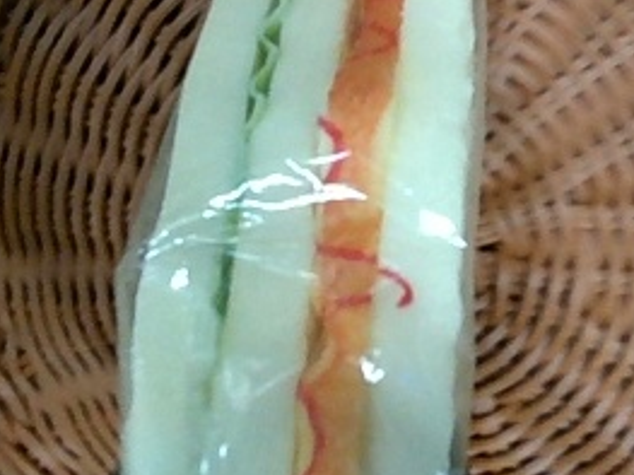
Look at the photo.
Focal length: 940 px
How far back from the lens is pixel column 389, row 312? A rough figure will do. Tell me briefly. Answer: 14 cm, roughly.
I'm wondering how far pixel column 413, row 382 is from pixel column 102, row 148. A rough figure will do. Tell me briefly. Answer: About 12 cm, straight-line.
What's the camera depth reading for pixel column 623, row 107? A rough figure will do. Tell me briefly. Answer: Roughly 19 cm.
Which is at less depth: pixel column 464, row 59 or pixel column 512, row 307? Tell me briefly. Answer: Pixel column 464, row 59.
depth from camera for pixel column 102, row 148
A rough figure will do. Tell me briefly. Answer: Estimated at 23 cm.
